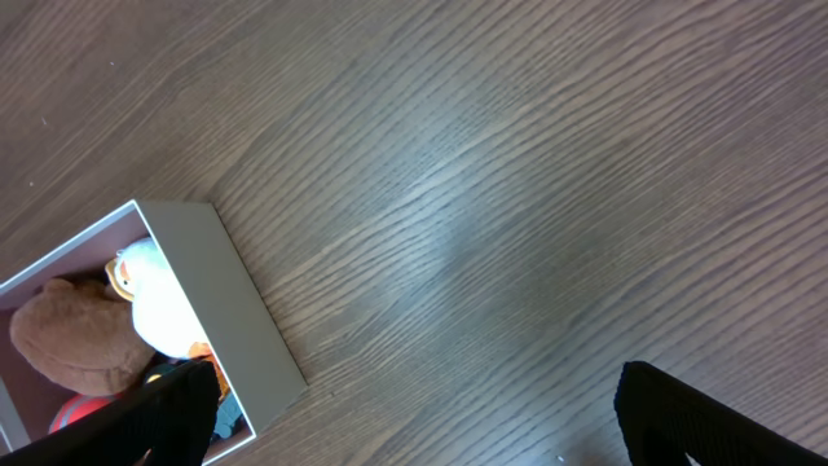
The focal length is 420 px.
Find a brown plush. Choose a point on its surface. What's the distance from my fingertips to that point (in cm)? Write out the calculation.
Where the fingertips would meet: pixel (409, 385), depth ≈ 9.5 cm
Brown plush: pixel (75, 338), depth ≈ 32.1 cm
Ahead = object depth − fingertip depth = 32.1 − 9.5 = 22.6 cm
Right of the fingertips ≈ -25.9 cm
Down from the fingertips ≈ 4.8 cm
Straight-line distance = √(ahead² + right² + down²) = √(22.6² + (-25.9)² + 4.8²) = 34.7 cm
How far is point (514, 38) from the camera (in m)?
0.341
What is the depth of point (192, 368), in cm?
8.8
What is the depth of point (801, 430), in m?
0.313
